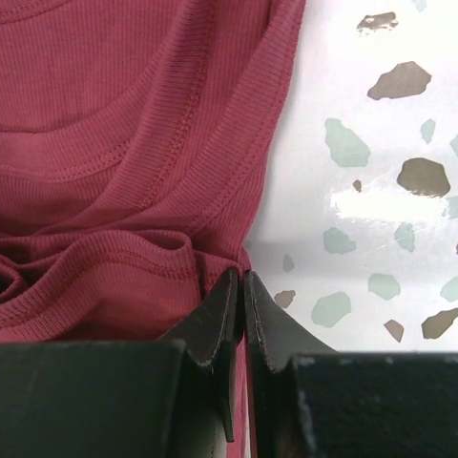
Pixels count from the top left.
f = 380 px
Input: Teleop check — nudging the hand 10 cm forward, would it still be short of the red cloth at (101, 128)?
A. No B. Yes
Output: A. No
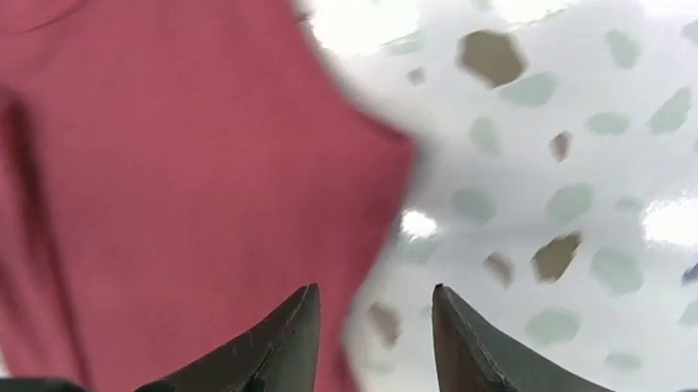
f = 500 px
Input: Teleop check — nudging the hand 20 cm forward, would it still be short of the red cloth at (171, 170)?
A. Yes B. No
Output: B. No
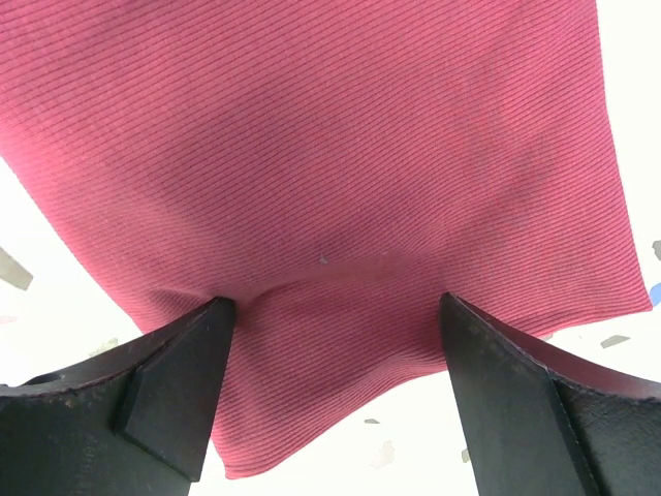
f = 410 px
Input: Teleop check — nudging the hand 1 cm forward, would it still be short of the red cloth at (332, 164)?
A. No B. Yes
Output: B. Yes
